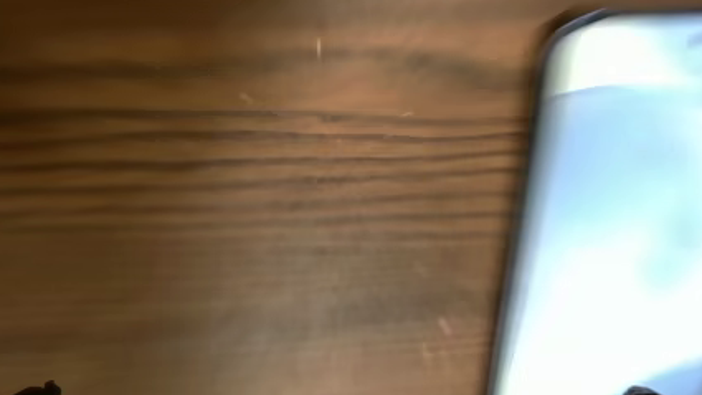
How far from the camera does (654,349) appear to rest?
0.634 ft

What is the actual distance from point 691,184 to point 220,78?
0.144 metres

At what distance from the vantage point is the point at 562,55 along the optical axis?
0.147 meters

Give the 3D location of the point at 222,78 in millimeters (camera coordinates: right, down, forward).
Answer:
(-33, -30, 136)

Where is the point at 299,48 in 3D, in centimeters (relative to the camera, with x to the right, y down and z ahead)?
(-1.3, -3.7, 13.6)

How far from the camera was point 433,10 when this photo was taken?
0.139m

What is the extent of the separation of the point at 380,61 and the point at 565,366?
123 millimetres

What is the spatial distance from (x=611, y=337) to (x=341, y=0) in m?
0.143

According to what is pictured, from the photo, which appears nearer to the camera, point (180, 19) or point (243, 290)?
point (180, 19)

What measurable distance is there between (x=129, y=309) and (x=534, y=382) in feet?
0.452

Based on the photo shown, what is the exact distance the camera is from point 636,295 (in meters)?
0.182

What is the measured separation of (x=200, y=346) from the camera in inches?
6.41

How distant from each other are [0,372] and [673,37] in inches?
8.53

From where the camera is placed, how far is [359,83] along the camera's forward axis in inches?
5.59

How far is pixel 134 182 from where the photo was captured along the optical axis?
0.462 feet

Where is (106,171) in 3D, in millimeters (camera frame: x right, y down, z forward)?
(-65, -7, 139)

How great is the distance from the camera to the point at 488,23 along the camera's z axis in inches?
5.60

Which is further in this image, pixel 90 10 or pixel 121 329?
pixel 121 329

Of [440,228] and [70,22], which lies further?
[440,228]

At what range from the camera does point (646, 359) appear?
19.4 centimetres

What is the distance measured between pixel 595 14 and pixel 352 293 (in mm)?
101
